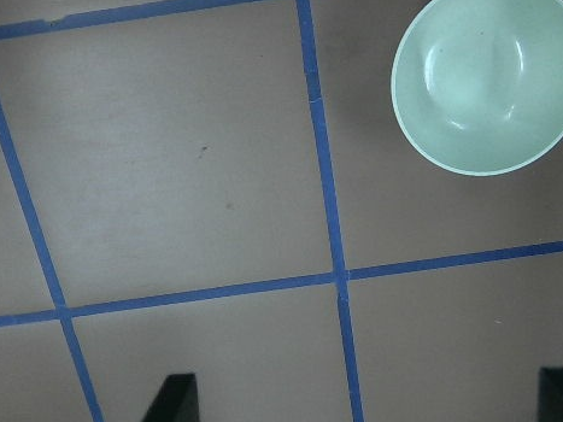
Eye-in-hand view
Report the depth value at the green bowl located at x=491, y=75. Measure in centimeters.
Its depth is about 42.7 cm.
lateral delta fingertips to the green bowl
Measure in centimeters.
About 11.4 cm to the right, I think.
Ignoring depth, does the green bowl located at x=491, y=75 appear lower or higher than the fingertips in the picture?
In the picture, the green bowl located at x=491, y=75 appears higher than the fingertips.
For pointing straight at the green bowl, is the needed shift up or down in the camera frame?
It has to go up to point at the green bowl.
